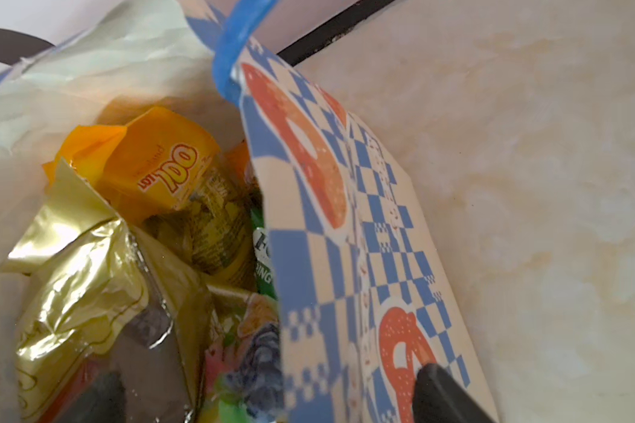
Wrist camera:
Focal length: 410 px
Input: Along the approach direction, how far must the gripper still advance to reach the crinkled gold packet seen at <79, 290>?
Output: 56 millimeters
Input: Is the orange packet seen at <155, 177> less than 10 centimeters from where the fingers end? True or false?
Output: false
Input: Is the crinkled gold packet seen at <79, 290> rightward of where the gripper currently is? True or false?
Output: false
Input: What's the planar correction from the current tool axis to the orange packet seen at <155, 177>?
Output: left by 57 millimeters / down by 21 millimeters
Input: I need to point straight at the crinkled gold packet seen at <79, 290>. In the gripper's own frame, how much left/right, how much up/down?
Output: left by 69 millimeters / down by 25 millimeters
